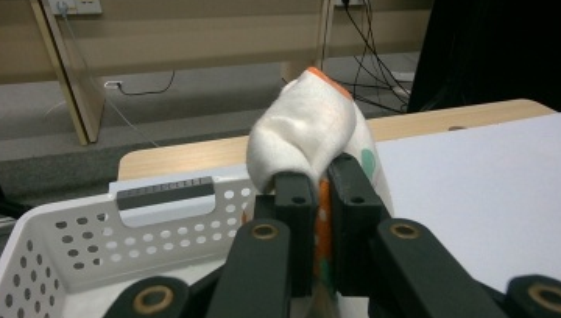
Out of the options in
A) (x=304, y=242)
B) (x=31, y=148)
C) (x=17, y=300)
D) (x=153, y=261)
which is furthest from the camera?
(x=31, y=148)

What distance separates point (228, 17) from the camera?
1.57 meters

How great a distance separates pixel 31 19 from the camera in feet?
4.39

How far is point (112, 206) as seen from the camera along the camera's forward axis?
271mm

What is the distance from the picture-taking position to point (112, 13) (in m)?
1.42

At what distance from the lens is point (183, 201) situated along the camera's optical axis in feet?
1.00

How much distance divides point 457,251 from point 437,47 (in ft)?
4.51

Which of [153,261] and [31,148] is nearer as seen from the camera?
[153,261]

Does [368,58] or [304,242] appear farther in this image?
[368,58]

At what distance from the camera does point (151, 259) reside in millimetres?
307

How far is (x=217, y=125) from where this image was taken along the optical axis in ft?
6.12

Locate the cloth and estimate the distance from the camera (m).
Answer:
(306, 128), 0.104 m

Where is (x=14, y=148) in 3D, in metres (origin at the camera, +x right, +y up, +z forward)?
(-1.290, 0.049, 1.635)

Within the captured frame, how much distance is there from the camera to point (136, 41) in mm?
1515

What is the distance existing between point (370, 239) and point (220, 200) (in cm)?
23.2

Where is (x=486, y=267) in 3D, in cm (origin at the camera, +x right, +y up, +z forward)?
(19.9, -10.4, 32.2)

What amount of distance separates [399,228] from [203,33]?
5.470ft

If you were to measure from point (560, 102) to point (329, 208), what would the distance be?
1.37 meters
